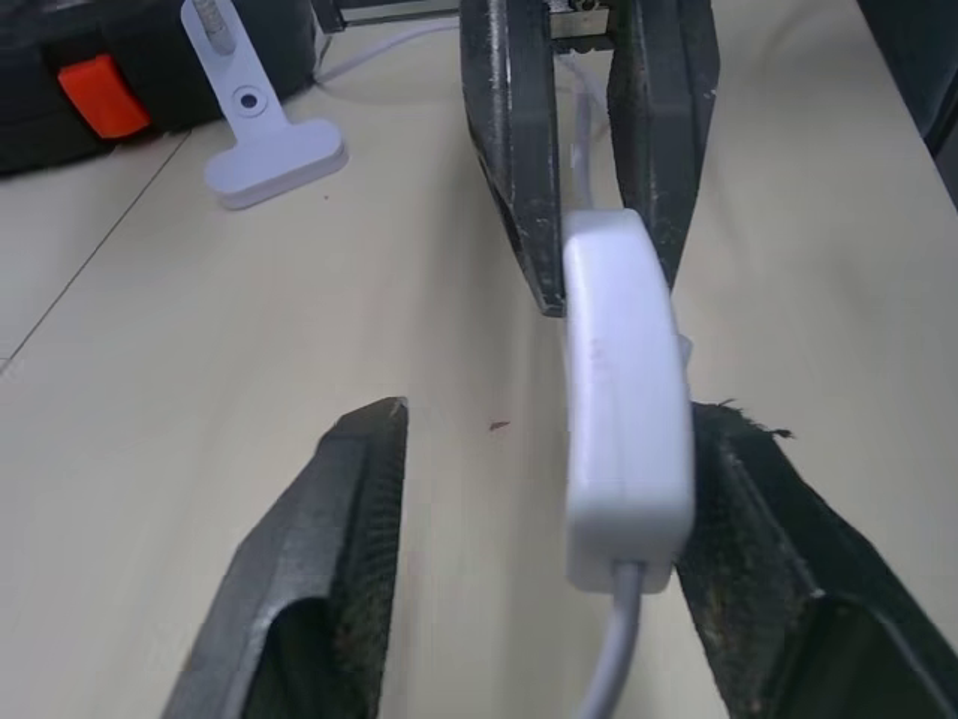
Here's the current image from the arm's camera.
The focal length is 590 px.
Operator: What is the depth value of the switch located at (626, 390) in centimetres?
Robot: 7.0 cm
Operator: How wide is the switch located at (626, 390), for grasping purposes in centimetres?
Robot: 1.4 cm
